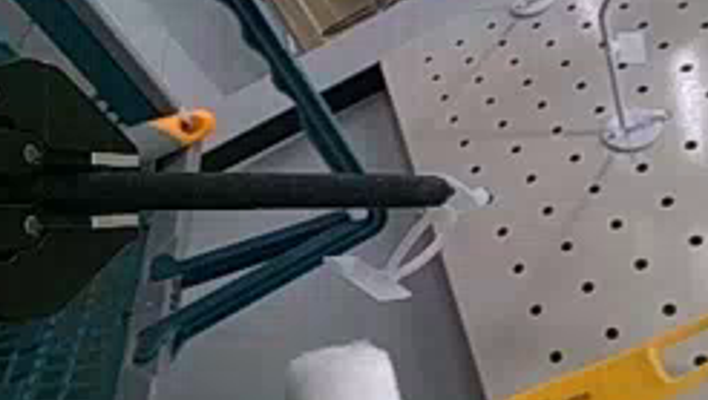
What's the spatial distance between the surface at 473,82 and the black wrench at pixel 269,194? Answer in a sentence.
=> The distance of the surface at 473,82 from the black wrench at pixel 269,194 is about 350 mm.
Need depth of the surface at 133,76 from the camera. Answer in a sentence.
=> In this image, the depth of the surface at 133,76 is roughly 371 mm.
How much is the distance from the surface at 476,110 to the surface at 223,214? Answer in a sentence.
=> The distance from the surface at 476,110 to the surface at 223,214 is 254 mm.
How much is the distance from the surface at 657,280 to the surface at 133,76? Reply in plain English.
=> Straight-line distance, the surface at 657,280 to the surface at 133,76: 308 mm.
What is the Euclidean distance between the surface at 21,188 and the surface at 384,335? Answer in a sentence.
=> The distance separating the surface at 21,188 and the surface at 384,335 is roughly 309 mm.
